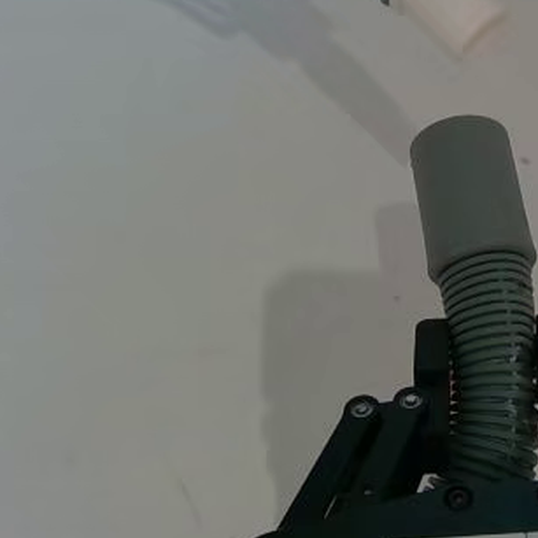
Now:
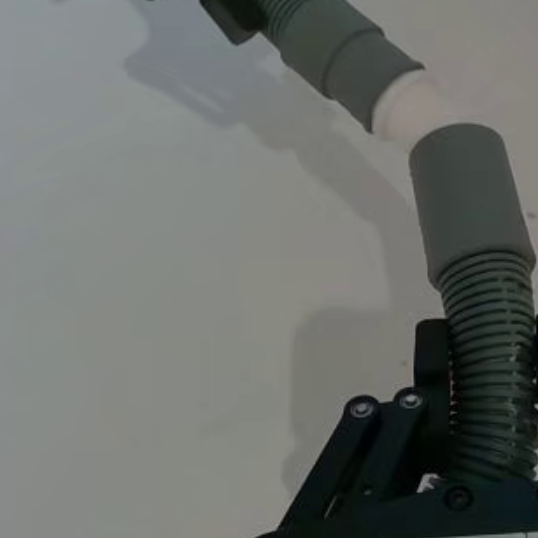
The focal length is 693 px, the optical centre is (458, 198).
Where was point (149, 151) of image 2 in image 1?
[146, 60]
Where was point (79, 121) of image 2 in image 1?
[73, 27]
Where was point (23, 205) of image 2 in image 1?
[17, 109]
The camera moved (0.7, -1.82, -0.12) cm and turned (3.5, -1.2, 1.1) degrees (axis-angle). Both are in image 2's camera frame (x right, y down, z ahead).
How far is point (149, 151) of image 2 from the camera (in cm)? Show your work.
Match in image 1: (146, 60)
Lens distortion: small
Without the rotation = (146, 60) rotated by (-3.5, 1.2, -1.1) degrees = (164, 110)
Parallax in y = 110 - 151 = -41 px
Pixels from centre = 110 - 198 = -88 px
Depth = (focal length * move down - pixels from centre * move ahead) / parallax = (693 * (-1.82) - (-88) * (-0.12)) / (-41) = (-1261.26 - 10.56) / (-41) = -1271.82 / (-41) = 31.0 cm
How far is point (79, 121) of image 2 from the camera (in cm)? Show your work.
Match in image 1: (73, 27)
Lens distortion: small
Without the rotation = (73, 27) rotated by (-3.5, 1.2, -1.1) degrees = (94, 80)
Parallax in y = 80 - 121 = -41 px
Pixels from centre = 80 - 198 = -118 px
Depth = (focal length * move down - pixels from centre * move ahead) / parallax = (693 * (-1.82) - (-118) * (-0.12)) / (-41) = (-1261.26 - 14.16) / (-41) = -1275.42 / (-41) = 31.1 cm
